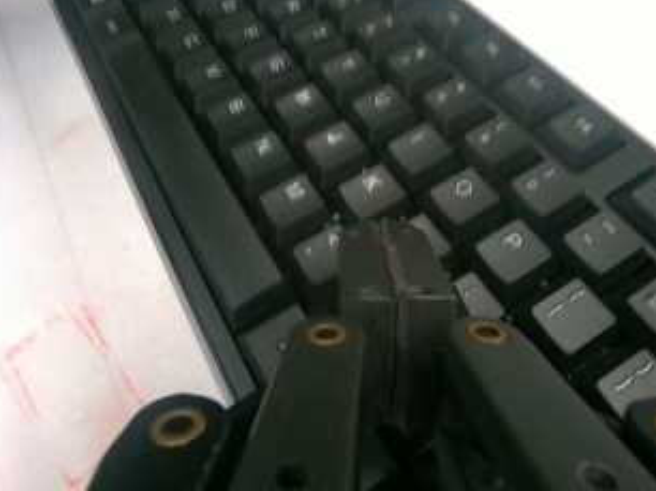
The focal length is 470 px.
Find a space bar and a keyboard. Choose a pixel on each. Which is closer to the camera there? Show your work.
Space bar: at (241, 271), depth: about 11.6 cm
Keyboard: at (324, 101), depth: about 14.0 cm
Compare the depths: 11.6 < 14.0
Closer: space bar
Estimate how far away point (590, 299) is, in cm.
10.3
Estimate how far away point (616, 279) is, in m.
0.108
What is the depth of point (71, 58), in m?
0.189
